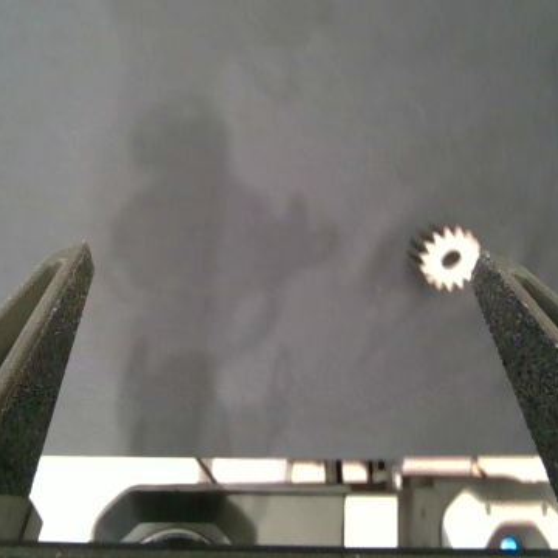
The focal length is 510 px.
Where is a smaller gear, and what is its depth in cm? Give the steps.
Position in the image: (447, 256)
Opposite edges: (421, 272), (478, 244)
Size in the image = sqrt((478 - 421)**2 + (272 - 244)**2) = 64 px
Real size ~ 4.3 cm
Depth = focal length * real size / size in the image = 510 * 4.3 / 64 = 34.3 cm
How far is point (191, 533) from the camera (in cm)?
43.5
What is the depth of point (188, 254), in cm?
35.3
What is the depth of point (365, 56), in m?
0.32
